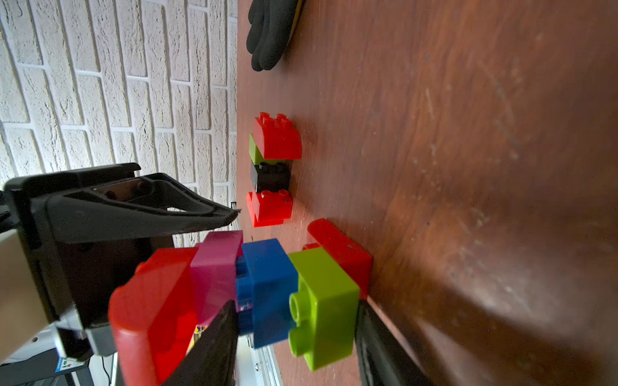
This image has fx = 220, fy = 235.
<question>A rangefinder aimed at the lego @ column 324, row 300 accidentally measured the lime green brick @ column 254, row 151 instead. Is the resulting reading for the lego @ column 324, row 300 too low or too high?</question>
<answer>too high</answer>
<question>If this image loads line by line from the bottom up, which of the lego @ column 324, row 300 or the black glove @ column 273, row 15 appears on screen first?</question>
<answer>the lego</answer>
